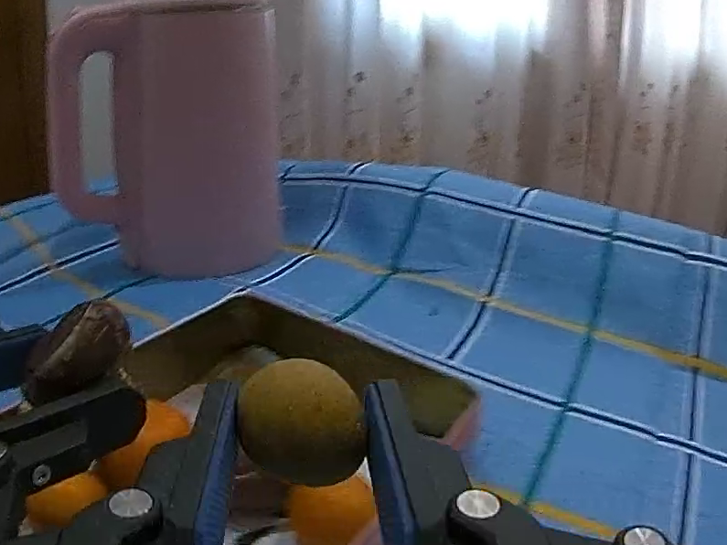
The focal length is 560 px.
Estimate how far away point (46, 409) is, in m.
0.120
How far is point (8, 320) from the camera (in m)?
0.355
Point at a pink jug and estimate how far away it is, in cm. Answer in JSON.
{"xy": [197, 144], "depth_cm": 39.9}
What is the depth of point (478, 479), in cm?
23.2
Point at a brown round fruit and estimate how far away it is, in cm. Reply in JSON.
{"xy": [303, 432], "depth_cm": 10.4}
